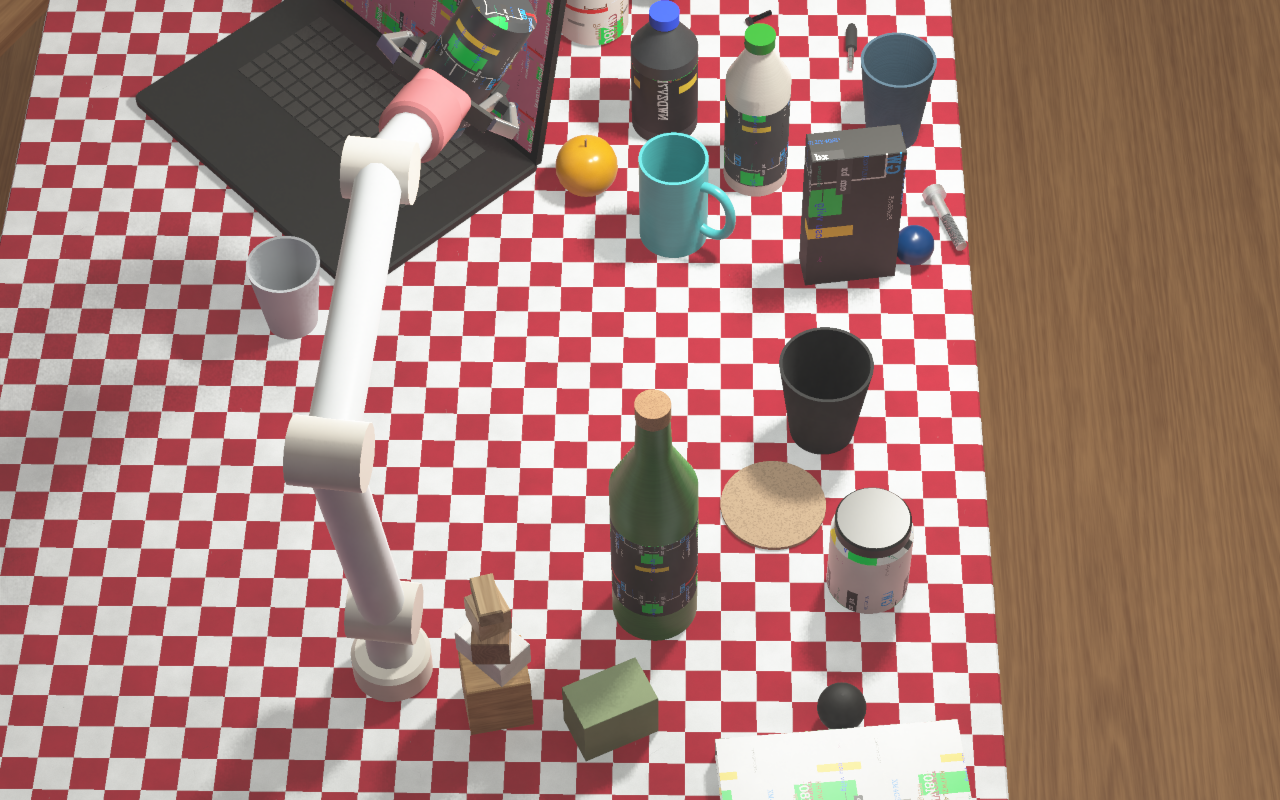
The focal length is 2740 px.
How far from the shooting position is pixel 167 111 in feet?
9.22

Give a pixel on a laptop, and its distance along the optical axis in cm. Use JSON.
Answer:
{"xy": [331, 89], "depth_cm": 282.6}

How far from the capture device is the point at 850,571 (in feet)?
7.88

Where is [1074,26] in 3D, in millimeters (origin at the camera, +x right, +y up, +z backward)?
(592, 509, -3736)

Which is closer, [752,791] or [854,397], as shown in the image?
[752,791]

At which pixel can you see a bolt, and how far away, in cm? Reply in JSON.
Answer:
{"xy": [937, 200], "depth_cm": 272.2}

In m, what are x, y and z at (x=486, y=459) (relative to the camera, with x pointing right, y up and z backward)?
(-0.143, -0.056, -2.558)

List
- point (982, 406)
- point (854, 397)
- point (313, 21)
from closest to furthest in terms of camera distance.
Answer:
point (854, 397) → point (313, 21) → point (982, 406)

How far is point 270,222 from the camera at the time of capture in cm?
273.1

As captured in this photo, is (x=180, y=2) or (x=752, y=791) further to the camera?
(x=180, y=2)

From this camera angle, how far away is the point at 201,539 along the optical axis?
2.51 m

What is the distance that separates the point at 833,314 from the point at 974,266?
864 millimetres

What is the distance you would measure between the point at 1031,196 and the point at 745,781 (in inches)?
56.20

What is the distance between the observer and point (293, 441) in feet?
6.62

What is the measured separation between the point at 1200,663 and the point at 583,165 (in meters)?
0.97

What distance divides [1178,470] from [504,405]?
1.04 meters

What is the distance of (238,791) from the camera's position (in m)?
2.35

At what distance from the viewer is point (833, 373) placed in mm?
2559

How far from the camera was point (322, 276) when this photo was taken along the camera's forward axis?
2693 millimetres
